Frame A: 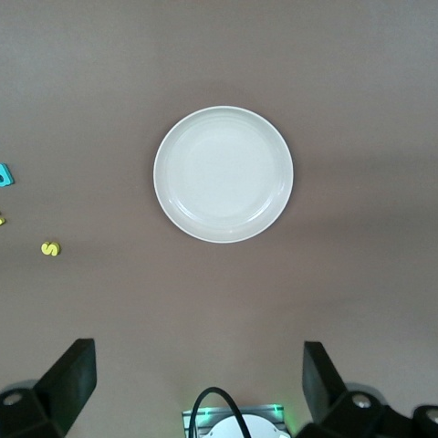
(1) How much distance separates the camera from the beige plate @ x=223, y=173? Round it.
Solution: 20 inches.
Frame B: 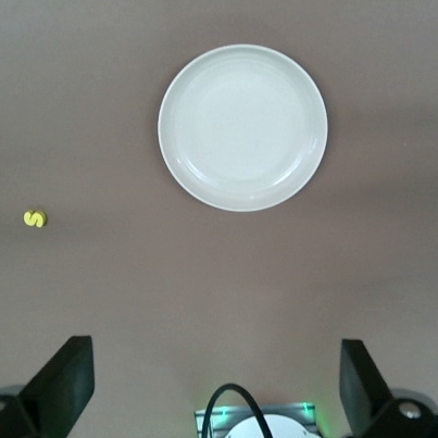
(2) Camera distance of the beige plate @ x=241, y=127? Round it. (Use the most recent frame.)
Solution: 20 inches.
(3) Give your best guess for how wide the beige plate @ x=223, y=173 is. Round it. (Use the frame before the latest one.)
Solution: 8 inches.
